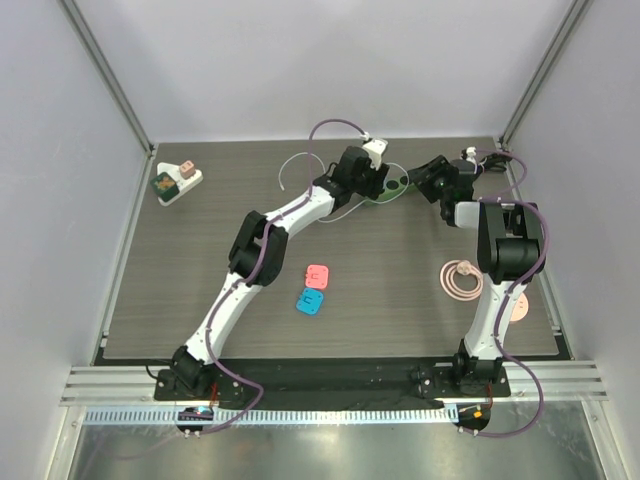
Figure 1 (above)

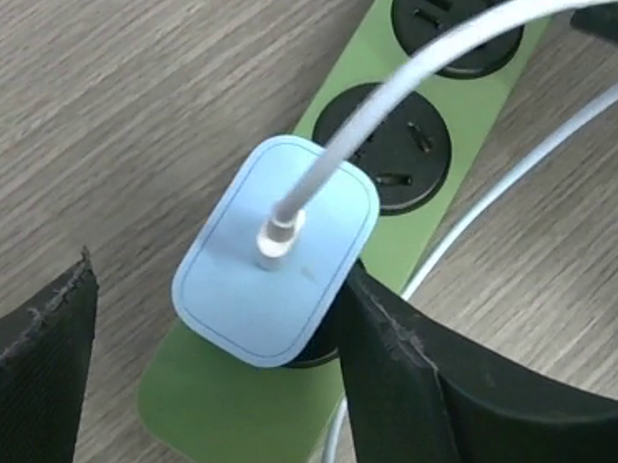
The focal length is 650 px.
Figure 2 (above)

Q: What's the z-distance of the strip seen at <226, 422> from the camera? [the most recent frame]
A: 156 mm.
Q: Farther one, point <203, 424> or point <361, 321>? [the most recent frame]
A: Point <203, 424>.
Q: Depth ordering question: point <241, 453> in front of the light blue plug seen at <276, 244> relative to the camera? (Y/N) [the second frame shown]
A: N.
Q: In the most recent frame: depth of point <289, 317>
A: 121 mm.
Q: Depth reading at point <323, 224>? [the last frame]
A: 124 mm.
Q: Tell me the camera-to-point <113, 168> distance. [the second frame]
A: 190 mm.
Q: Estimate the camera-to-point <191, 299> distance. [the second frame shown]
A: 121 mm.
